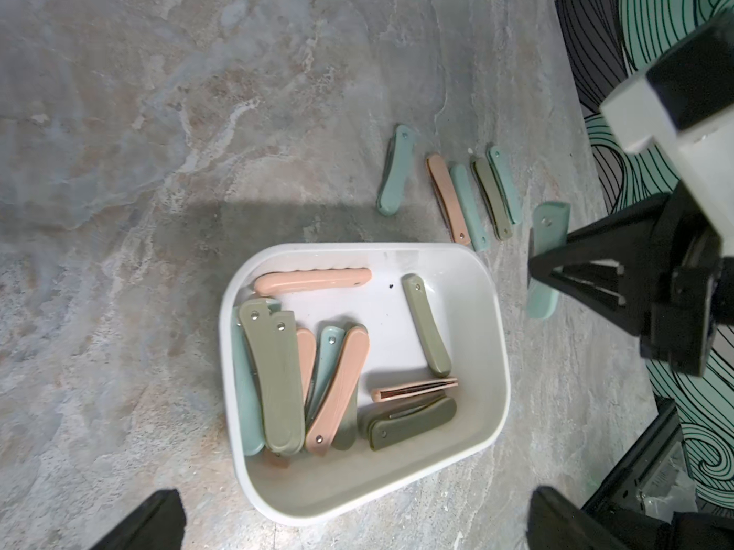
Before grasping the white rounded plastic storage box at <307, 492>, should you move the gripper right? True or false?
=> false
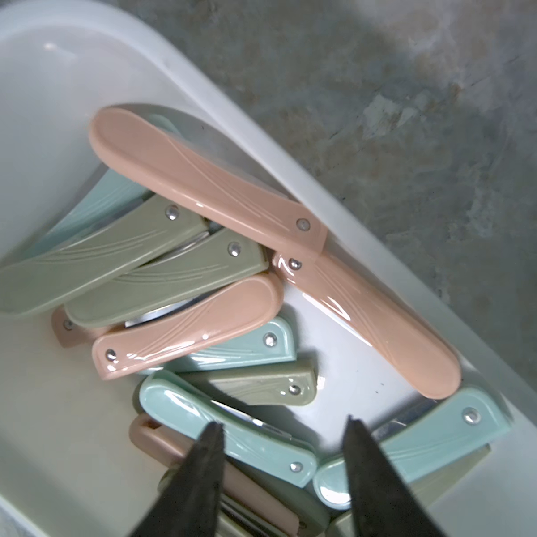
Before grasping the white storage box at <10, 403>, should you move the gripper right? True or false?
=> false
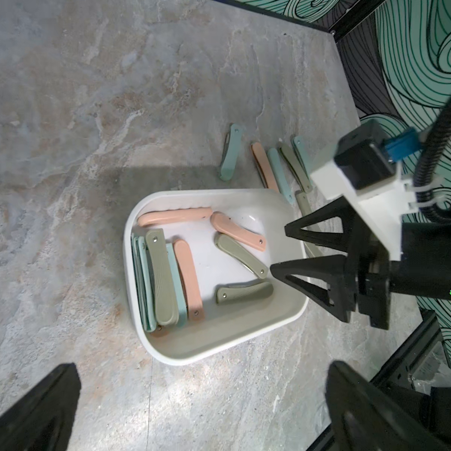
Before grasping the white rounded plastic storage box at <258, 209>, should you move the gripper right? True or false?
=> true
